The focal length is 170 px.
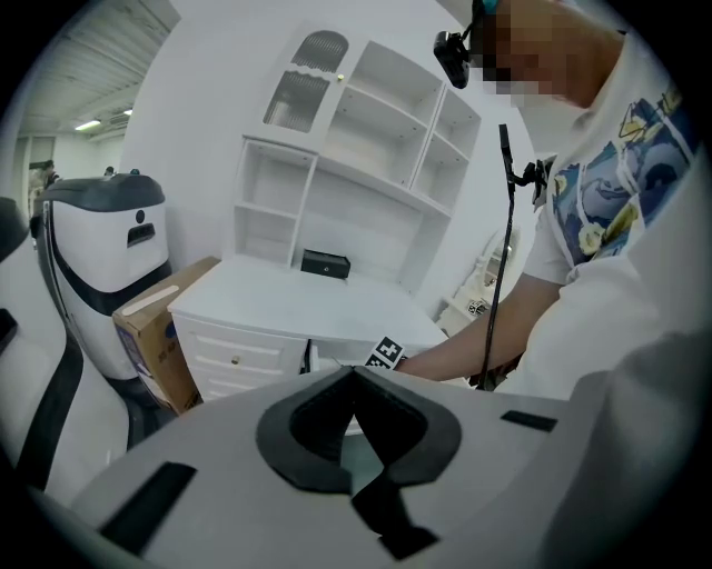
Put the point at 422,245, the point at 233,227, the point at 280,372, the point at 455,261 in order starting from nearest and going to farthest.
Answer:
the point at 280,372 → the point at 233,227 → the point at 422,245 → the point at 455,261

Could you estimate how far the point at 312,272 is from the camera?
791 mm

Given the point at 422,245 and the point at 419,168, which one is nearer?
the point at 419,168

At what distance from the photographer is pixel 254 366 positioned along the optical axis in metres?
0.431

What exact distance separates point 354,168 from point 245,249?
65.1 centimetres

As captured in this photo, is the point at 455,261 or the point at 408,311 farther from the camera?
the point at 455,261

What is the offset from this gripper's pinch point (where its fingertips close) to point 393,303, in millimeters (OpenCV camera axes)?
(174, 39, 679)

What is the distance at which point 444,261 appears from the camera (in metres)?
1.132

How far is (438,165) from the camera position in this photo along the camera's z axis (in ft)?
2.674

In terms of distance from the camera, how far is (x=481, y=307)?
3.543ft

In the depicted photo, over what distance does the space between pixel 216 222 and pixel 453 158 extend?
1.296 metres

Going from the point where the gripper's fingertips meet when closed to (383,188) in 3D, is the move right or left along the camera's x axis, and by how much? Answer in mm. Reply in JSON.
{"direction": "right", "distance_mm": 123}

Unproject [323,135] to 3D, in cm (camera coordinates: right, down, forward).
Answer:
(-11.3, -53.3, 47.4)

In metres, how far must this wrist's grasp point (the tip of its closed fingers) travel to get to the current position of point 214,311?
0.447

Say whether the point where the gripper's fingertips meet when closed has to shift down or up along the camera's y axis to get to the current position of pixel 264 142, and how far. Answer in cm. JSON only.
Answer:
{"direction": "up", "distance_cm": 56.4}

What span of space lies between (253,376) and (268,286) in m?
0.309

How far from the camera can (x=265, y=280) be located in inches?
23.11

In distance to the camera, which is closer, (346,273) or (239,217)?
(239,217)

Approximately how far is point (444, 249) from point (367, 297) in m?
0.716

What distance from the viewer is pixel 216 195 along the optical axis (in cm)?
65.2

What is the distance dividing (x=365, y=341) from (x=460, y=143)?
112.7 cm

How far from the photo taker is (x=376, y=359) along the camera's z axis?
14.03 inches

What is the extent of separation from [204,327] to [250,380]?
0.244 m

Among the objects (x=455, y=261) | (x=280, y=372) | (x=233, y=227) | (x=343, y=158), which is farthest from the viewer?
(x=455, y=261)

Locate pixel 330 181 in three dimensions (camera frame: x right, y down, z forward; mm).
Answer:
(-120, -512, 752)

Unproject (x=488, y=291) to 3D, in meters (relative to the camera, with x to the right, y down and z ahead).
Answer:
(1.308, 0.069, 1.390)

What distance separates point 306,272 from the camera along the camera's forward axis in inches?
30.61
